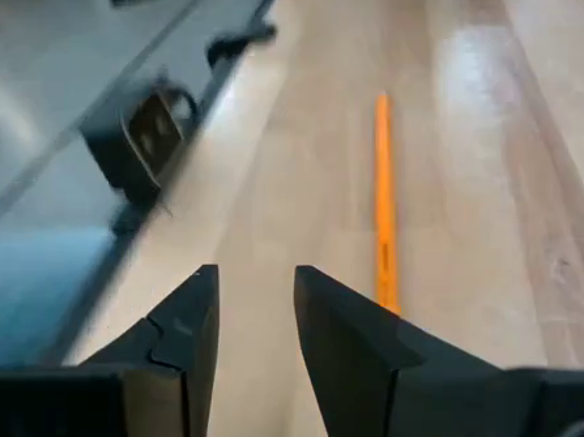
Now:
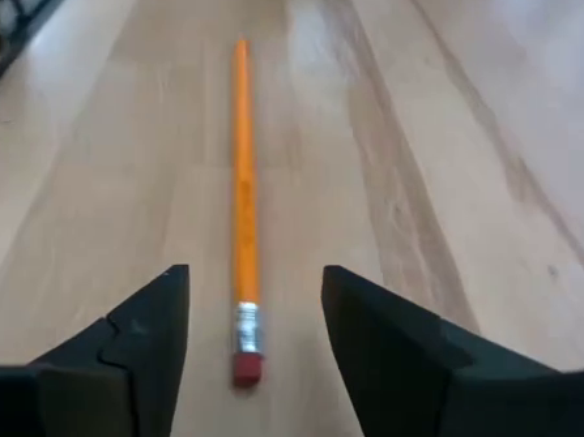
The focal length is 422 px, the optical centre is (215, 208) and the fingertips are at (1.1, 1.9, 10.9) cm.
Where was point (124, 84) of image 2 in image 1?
[278, 155]
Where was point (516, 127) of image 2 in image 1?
out of view
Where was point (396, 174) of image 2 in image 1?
[562, 221]
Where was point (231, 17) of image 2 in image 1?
[374, 72]
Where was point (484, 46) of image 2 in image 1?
out of view
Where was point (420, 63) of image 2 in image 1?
out of view
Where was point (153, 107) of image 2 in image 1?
[303, 175]
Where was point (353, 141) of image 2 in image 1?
[508, 188]
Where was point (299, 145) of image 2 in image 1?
[444, 199]
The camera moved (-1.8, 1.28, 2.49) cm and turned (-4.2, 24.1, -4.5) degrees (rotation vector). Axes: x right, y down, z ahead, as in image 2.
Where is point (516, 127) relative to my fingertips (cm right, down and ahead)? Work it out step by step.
Match in image 1: out of view, so can't triangulate
Depth by eye ≈ 19.3 cm
Right of the camera ≈ 14.0 cm
Down from the camera ≈ -3.8 cm
From the fingertips = (right, down, depth) - fingertips = (14.0, -3.8, 19.3) - (1.1, 1.9, 10.9) = (12.9, -5.7, 8.4) cm
Between the fingers? no
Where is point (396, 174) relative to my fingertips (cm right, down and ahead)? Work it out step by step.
Match in image 1: (562, 221)
Lens distortion: small
Without the rotation = (562, 221) rotated by (4.2, -24.1, 4.5) degrees = (330, 206)
Disparity in x = 330 - 396 = -66 px
Pixels from centre = 330 - 215 = 115 px
Depth = (focal length × move right - pixels from centre × move ahead) / disparity = (422 × (-1.8) - 115 × 2.49) / (-66) = (-759.6 - 286.35) / (-66) = -1045.95 / (-66) = 15.8 cm
Right of the camera = (x - centre x) × depth / focal length = (396 - 215) × 15.8 / 422 = 6.8 cm
Down from the camera = (y - centre y) × depth / focal length = (174 - 208) × 15.8 / 422 = -1.3 cm
From the fingertips = (right, down, depth) - fingertips = (6.8, -1.3, 15.8) - (1.1, 1.9, 10.9) = (5.7, -3.2, 4.9) cm
Between the fingers? no
